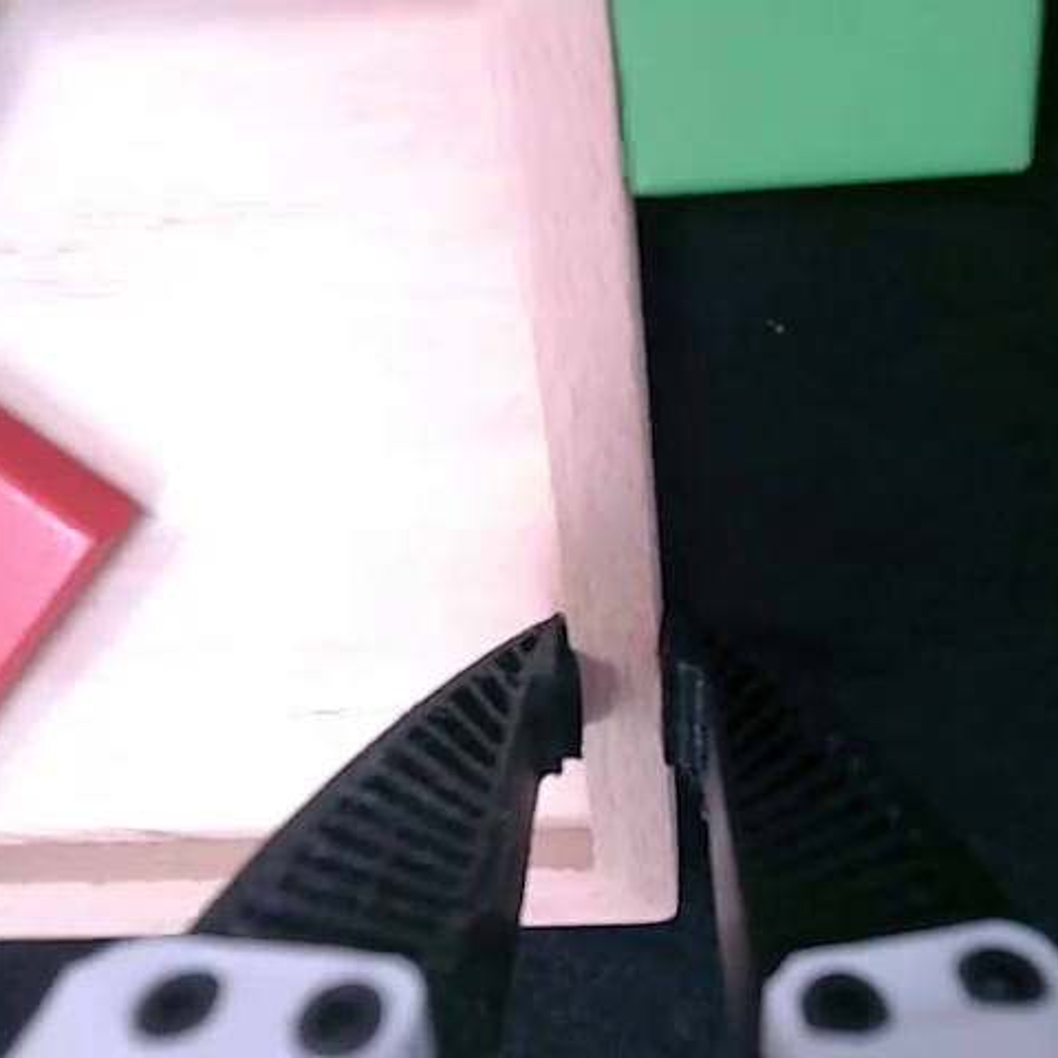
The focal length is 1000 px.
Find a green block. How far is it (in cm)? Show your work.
Location: (825, 91)
Edges: (620, 99), (1037, 99)
Apparent span = 1037 - 620 = 417 px
Physical span ≈ 4.1 cm
Depth = focal length × physical span / apparent span = 1000 × 4.1 / 417 = 9.8 cm
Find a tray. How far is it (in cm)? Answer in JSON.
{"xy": [594, 441], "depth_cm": 11.7}
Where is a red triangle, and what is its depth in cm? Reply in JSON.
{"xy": [31, 554], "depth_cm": 12.4}
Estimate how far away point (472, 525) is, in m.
0.128
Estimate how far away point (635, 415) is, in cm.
11.5
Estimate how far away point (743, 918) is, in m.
0.084
